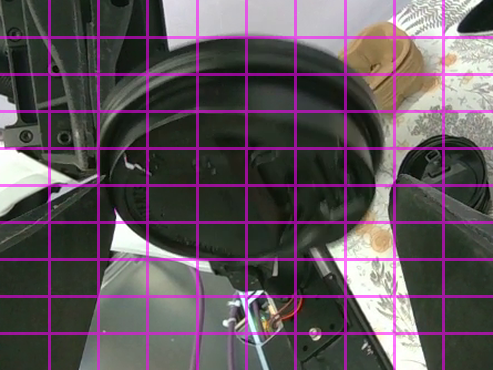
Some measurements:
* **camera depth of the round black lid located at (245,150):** 12.6 centimeters
